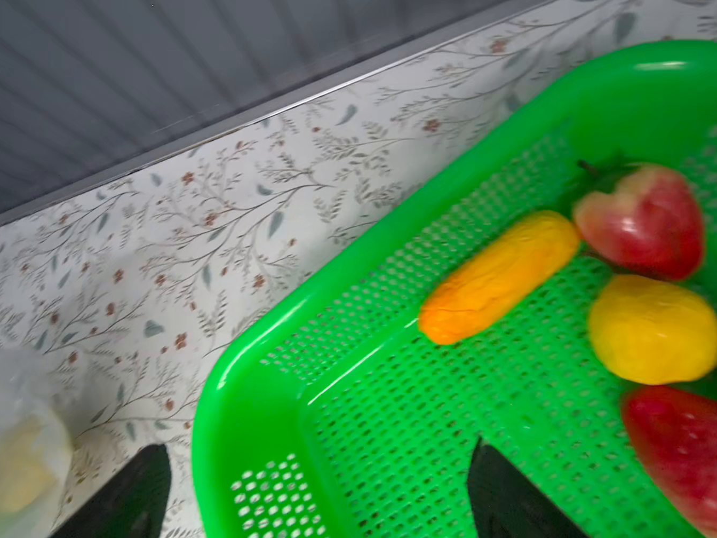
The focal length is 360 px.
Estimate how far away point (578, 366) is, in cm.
24.2
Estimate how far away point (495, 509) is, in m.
0.080
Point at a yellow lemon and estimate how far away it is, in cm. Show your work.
Location: (654, 328)
Edges: (643, 383), (666, 282)
Apparent span = sqrt((666 - 643)^2 + (383 - 282)^2) = 104 px
True span: about 5.4 cm
Distance = focal length * true span / apparent span = 360 * 5.4 / 104 = 18.7 cm
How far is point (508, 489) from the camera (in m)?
0.075
